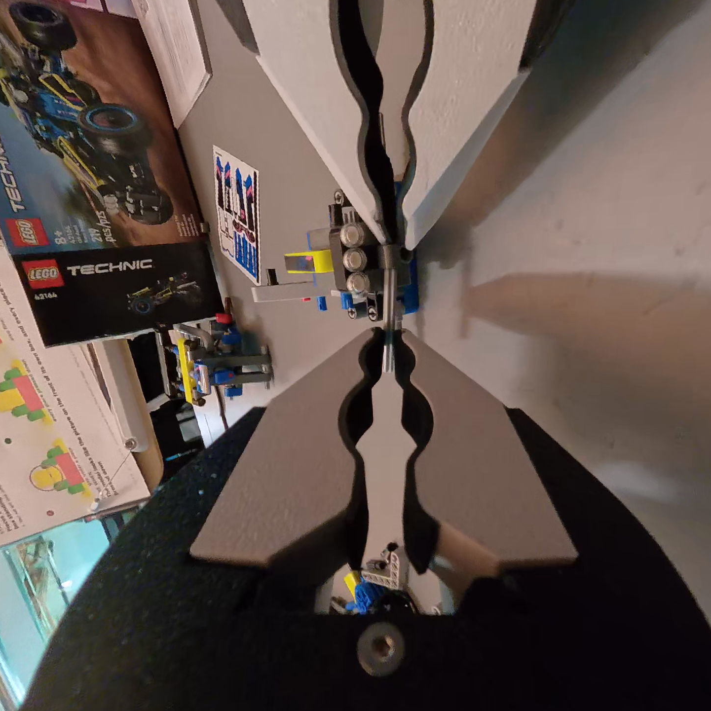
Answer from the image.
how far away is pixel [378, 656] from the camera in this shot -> 0.050 meters
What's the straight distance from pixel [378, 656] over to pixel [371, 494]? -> 0.218 meters
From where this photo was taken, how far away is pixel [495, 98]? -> 0.086 meters
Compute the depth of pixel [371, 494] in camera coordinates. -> 0.262 meters
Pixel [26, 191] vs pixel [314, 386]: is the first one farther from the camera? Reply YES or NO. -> YES
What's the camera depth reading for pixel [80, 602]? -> 0.060 meters
